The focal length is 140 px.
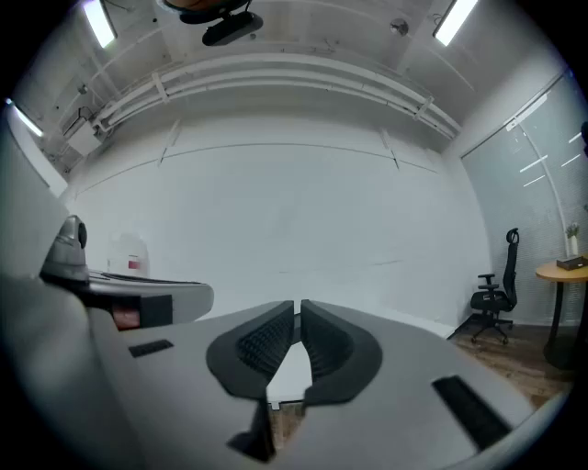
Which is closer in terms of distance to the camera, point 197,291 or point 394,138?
point 197,291

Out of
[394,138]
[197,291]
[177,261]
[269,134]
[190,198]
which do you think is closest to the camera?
[197,291]

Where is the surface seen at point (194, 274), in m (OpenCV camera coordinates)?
(-0.694, 0.288, 0.806)

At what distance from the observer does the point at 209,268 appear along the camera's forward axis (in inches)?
32.72

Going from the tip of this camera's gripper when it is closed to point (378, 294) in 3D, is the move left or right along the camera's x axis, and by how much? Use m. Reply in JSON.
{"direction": "right", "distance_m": 0.641}

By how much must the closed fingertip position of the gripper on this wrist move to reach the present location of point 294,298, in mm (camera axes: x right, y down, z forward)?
(-2, 376, 746)

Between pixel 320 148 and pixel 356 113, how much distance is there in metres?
1.044

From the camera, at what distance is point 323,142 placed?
1.196 m

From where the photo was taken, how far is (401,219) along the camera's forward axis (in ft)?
3.609

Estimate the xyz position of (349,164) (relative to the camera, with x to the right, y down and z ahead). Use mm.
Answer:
(497, -632, 1165)

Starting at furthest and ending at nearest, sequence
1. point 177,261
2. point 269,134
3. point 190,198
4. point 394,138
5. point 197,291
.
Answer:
point 394,138, point 269,134, point 190,198, point 177,261, point 197,291

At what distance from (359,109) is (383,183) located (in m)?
1.322

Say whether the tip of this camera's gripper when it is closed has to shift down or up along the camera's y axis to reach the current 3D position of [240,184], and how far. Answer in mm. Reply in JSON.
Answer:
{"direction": "up", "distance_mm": 429}

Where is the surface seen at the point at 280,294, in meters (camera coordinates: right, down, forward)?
(-0.098, 0.397, 0.851)

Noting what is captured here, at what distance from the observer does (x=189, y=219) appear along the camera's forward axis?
2.903ft

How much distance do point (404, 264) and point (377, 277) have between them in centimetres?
32.6

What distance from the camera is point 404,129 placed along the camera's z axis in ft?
5.105

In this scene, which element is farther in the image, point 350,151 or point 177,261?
point 350,151

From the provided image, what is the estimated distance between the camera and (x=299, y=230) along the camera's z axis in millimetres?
962

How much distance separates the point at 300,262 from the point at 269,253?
21.6cm

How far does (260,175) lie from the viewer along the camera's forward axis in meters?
1.029

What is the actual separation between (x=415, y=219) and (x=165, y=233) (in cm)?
221.1

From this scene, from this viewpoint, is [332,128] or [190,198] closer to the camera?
[190,198]

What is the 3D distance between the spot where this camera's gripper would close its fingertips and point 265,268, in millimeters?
815

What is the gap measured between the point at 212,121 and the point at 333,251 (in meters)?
1.791

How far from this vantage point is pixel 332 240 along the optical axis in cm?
97.3

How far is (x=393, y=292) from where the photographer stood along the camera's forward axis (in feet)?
3.061
